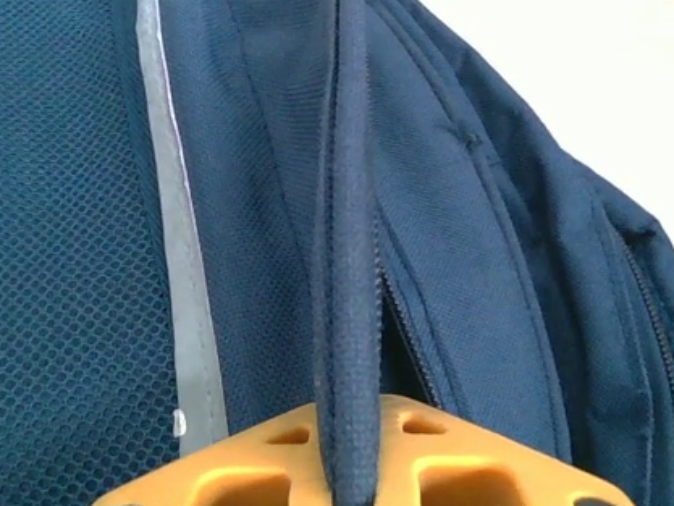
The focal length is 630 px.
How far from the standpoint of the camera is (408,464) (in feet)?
0.239

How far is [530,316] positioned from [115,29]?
0.443 feet

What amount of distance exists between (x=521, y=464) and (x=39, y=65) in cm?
15.3

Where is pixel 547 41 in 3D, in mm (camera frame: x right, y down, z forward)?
(111, -112, 322)

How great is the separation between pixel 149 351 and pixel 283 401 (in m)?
0.032

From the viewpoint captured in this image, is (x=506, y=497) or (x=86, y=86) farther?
(x=86, y=86)

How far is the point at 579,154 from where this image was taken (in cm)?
28.2

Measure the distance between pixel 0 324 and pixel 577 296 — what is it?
140 mm

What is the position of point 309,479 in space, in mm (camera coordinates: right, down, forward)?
(-3, 25, 71)

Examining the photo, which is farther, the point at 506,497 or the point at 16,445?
the point at 16,445

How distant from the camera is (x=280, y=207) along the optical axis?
5.81 inches

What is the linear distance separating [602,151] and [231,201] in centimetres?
20.4

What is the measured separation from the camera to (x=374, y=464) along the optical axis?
6.9 cm

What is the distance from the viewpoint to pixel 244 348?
5.47 inches

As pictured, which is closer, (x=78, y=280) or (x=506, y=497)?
(x=506, y=497)

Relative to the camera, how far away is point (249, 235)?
0.485 ft

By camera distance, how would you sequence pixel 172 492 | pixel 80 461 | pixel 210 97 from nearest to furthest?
1. pixel 172 492
2. pixel 80 461
3. pixel 210 97

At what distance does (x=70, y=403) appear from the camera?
0.436ft

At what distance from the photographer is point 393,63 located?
18.9 centimetres

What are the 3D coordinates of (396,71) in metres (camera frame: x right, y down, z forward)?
(0.018, -0.055, 0.188)

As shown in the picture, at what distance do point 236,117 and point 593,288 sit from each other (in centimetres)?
10.4

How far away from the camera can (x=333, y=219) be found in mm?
79

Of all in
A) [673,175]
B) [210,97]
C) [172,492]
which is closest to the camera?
[172,492]
